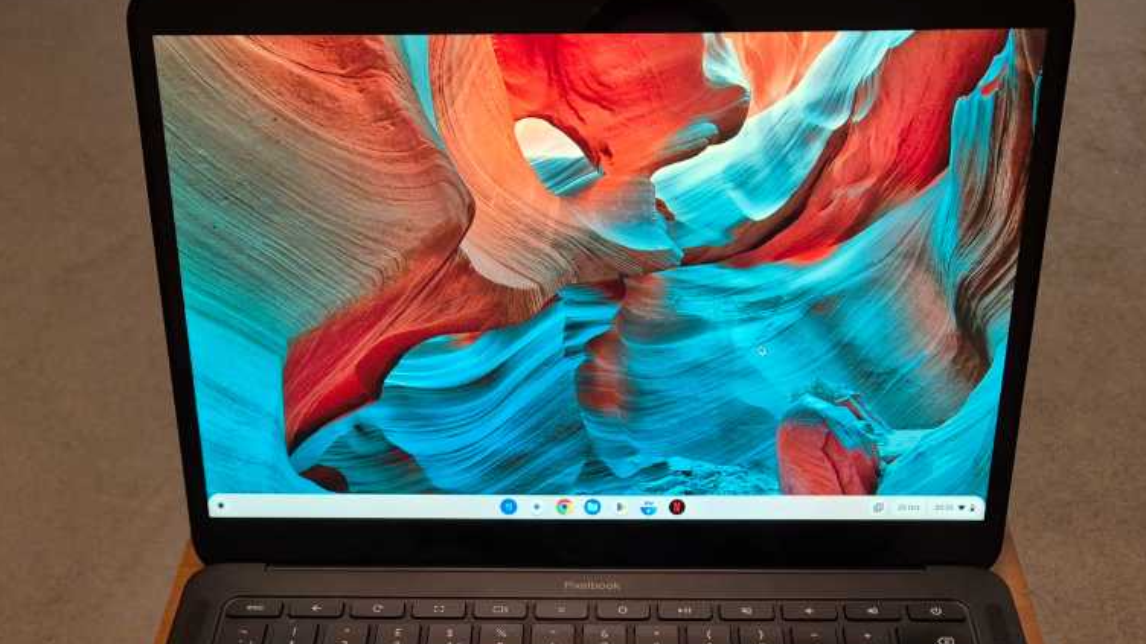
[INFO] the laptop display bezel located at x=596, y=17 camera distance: 61.8 centimeters.
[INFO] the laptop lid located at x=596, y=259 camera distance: 64.2 centimeters.
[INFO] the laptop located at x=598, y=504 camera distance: 68.0 centimeters.
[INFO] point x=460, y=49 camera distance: 62.0 centimeters.
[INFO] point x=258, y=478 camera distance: 67.2 centimeters.
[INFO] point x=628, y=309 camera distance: 64.8 centimeters.
